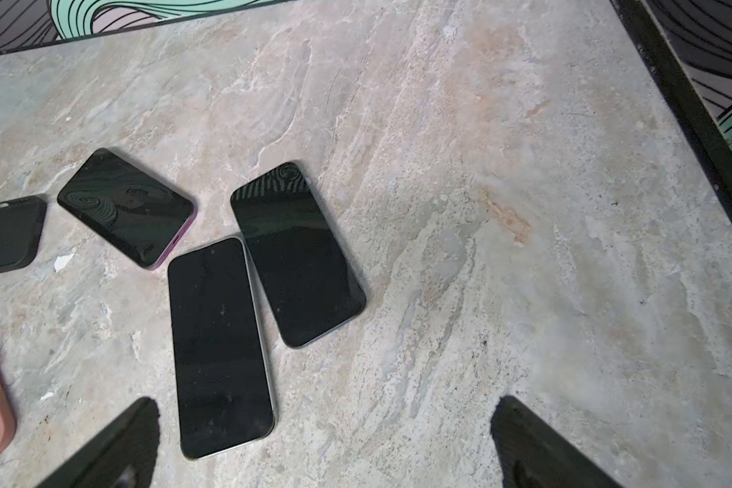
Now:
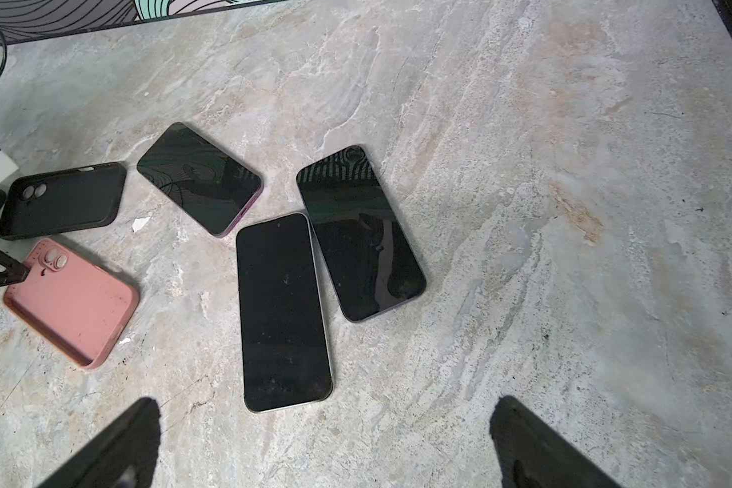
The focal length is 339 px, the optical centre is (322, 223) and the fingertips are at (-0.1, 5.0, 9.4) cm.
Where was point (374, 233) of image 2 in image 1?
[312, 251]
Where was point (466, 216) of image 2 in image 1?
[402, 227]
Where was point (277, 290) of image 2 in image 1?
[213, 322]
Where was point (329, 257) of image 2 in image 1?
[267, 281]
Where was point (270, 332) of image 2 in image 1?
[206, 369]
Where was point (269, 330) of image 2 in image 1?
[206, 367]
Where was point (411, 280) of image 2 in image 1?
[352, 297]
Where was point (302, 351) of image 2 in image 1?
[242, 386]
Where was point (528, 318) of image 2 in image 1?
[466, 326]
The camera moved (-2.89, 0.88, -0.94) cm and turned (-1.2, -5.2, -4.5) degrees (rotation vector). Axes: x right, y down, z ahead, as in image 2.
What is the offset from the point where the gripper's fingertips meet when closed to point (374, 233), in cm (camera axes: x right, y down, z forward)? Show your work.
In image 1: (312, 251)
Lens distortion: small
With the camera's turn undone = (312, 251) rotated by (1.2, 5.2, 4.5) degrees = (341, 244)
Parallax in x = 341 - 374 = -33 px
Pixels from centre = 341 - 322 = 19 px
Depth = (focal length * move right - pixels from centre * move ahead) / parallax = (339 * (-2.89) - 19 * (-0.94)) / (-33) = (-979.71 - (-17.86)) / (-33) = -961.85 / (-33) = 29.1 cm
Right of the camera = (x - centre x) * depth / focal length = (374 - 322) * 29.1 / 339 = 4.5 cm
Down from the camera = (y - centre y) * depth / focal length = (233 - 223) * 29.1 / 339 = 0.9 cm
Offset = (right, down, depth) - fingertips = (4.5, 0.9, 29.1) - (-0.1, 5.0, 9.4) = (4.6, -4.1, 19.7) cm
Would closing now pinch that exact spot? no
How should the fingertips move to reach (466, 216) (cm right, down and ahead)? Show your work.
In image 1: (402, 227)
Lens distortion: small
With the camera's turn undone = (402, 227) rotated by (1.2, 5.2, 4.5) degrees = (435, 228)
Parallax in x = 435 - 466 = -31 px
Pixels from centre = 435 - 322 = 113 px
Depth = (focal length * move right - pixels from centre * move ahead) / parallax = (339 * (-2.89) - 113 * (-0.94)) / (-31) = (-979.71 - (-106.22)) / (-31) = -873.49 / (-31) = 28.2 cm
Right of the camera = (x - centre x) * depth / focal length = (466 - 322) * 28.2 / 339 = 12.0 cm
Down from the camera = (y - centre y) * depth / focal length = (216 - 223) * 28.2 / 339 = -0.6 cm
Offset = (right, down, depth) - fingertips = (12.0, -0.6, 28.2) - (-0.1, 5.0, 9.4) = (12.1, -5.6, 18.8) cm
Would closing now pinch that exact spot? no
